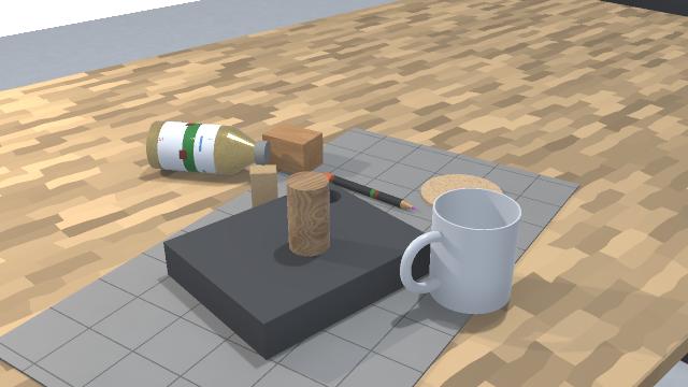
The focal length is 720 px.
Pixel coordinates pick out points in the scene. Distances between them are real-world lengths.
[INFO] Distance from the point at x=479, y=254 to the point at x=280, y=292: 7.0 inches
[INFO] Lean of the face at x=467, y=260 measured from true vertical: 0 degrees
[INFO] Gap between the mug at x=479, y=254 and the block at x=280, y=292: 0.2 inches
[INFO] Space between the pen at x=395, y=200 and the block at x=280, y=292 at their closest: 2.0 inches
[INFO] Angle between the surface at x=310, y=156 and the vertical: 0 degrees
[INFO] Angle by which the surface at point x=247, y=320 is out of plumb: 0 degrees
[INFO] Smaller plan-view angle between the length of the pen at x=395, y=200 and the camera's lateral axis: 38 degrees
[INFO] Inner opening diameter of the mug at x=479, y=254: 3.0 inches
